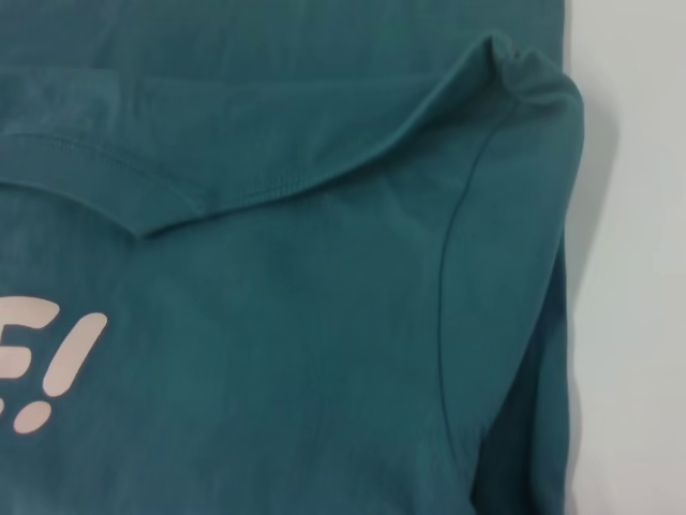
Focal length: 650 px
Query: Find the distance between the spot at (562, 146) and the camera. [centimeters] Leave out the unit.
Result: 24.9
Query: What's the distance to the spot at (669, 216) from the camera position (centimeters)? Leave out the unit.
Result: 24.4
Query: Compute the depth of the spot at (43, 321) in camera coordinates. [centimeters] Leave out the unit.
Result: 26.1
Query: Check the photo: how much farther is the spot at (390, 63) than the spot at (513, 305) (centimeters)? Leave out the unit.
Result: 7.2
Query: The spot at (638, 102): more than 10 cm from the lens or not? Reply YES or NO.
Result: YES
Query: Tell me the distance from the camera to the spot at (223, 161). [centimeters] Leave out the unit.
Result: 28.1
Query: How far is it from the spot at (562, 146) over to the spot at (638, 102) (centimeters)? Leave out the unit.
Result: 5.0
